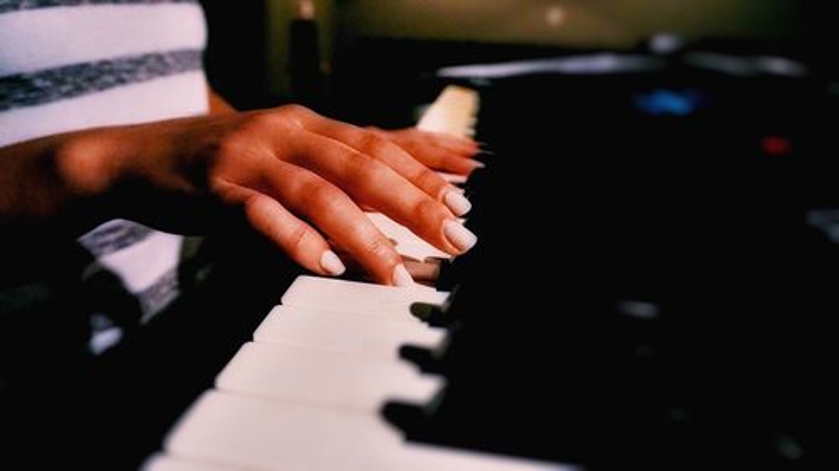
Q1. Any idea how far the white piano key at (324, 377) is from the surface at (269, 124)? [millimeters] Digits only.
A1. 232

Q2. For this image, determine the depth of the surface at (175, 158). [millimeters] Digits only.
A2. 659

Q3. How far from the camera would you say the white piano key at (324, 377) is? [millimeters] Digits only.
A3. 527

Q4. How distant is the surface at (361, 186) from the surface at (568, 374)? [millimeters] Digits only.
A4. 223

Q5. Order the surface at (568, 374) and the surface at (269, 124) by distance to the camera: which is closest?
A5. surface at (568, 374)

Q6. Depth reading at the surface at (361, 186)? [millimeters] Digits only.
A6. 660

